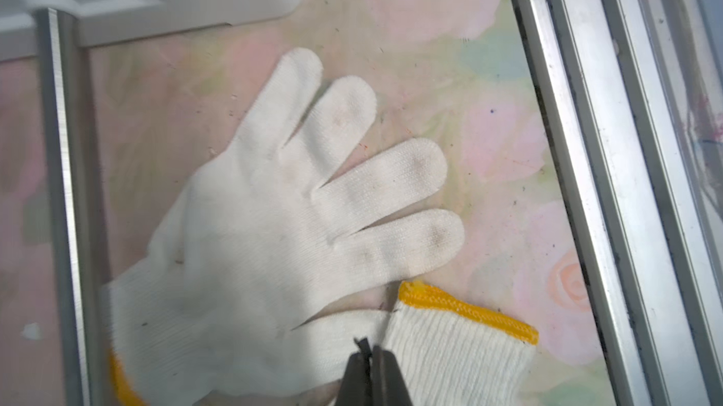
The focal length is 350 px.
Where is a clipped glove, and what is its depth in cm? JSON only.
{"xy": [263, 246], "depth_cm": 17.9}
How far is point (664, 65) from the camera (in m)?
0.190
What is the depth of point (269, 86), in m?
0.189
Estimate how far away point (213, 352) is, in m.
0.178
